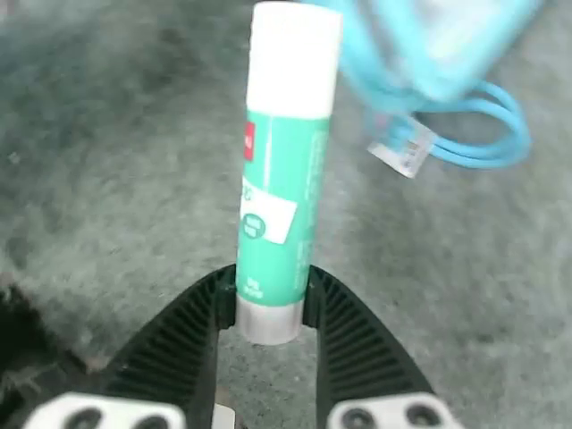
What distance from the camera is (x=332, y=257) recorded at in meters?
0.239

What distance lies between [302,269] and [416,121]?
0.489 feet

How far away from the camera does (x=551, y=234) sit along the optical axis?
0.250 meters

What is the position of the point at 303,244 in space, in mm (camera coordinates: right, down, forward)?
(3, 8, 111)

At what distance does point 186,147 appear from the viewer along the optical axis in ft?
0.730

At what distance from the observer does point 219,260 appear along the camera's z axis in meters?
0.234

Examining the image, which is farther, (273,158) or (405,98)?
(405,98)

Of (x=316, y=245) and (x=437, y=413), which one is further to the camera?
(x=316, y=245)

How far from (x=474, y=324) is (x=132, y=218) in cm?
21.6

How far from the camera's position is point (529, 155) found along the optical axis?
0.792ft

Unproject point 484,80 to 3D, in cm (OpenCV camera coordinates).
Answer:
(10.8, -7.6, 22.9)

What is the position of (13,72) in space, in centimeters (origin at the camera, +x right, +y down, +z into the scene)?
(-14.6, -7.4, 21.0)

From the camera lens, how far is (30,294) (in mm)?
229

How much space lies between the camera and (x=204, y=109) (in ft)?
0.722

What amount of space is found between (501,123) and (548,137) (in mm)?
32

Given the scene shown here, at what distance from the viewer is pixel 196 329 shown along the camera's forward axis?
3.89 inches

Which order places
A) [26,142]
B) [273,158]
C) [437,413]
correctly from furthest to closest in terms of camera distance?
1. [26,142]
2. [273,158]
3. [437,413]

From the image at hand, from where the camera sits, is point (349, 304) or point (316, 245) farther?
point (316, 245)

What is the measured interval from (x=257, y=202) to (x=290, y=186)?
10 mm

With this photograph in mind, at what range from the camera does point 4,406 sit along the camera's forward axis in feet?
0.754

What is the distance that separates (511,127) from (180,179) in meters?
0.192

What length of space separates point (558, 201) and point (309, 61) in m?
0.223

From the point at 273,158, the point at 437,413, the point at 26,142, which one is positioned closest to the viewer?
the point at 437,413
